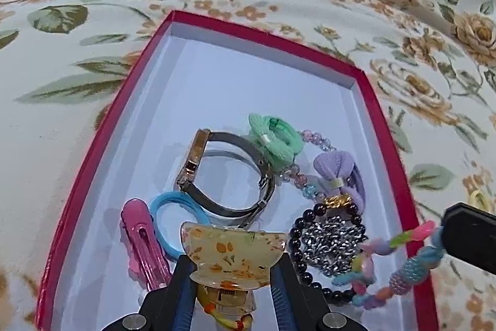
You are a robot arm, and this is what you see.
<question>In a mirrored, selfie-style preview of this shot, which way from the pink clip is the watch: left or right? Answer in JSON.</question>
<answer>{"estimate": "left"}</answer>
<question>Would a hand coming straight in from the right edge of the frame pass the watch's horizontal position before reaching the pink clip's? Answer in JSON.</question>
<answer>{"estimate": "yes"}</answer>
